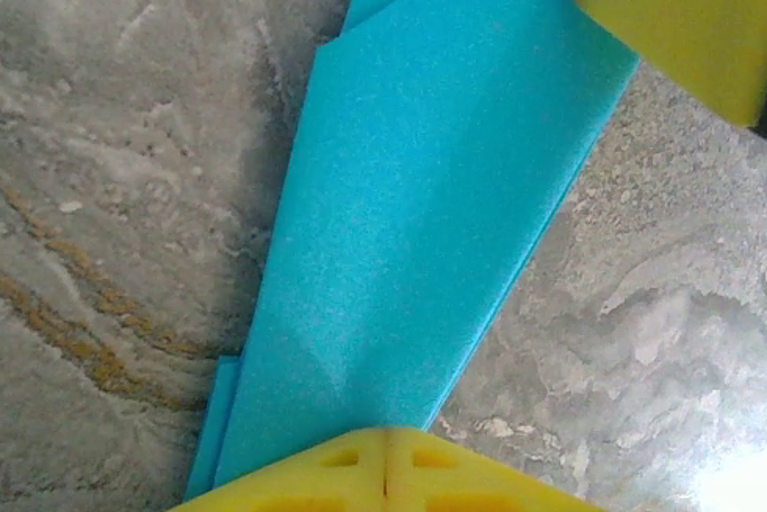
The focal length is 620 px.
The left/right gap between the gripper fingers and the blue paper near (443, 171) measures 0.3 inches to the right.
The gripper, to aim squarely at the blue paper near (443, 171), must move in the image up.
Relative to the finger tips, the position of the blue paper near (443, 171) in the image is higher.
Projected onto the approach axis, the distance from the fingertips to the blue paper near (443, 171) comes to 0.5 inches.
